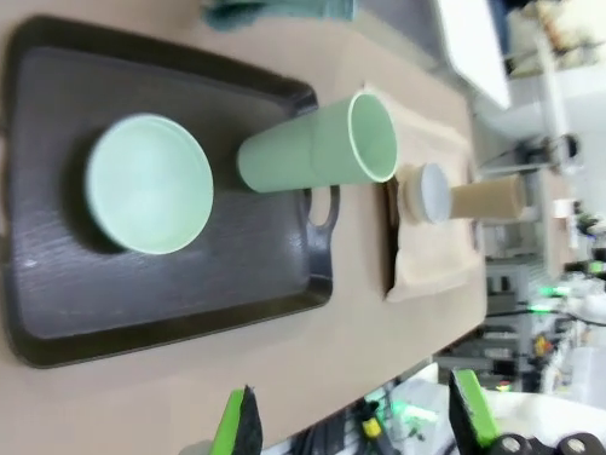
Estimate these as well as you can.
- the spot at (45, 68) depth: 335 millimeters
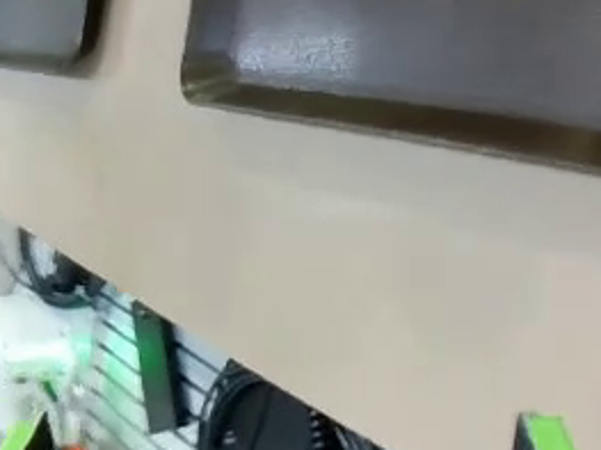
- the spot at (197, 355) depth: 817 millimeters
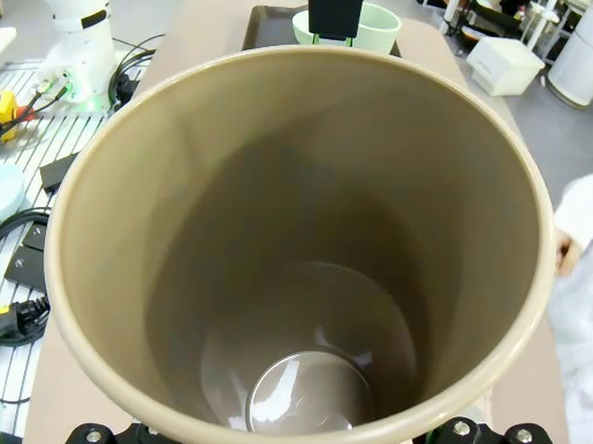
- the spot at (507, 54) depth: 2166 millimeters
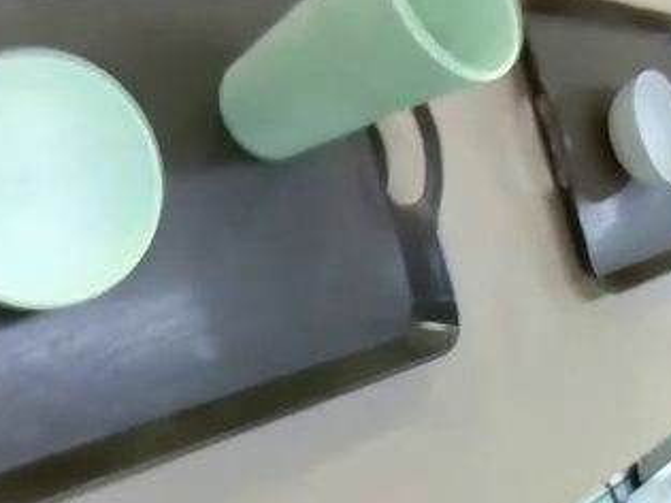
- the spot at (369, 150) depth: 586 millimeters
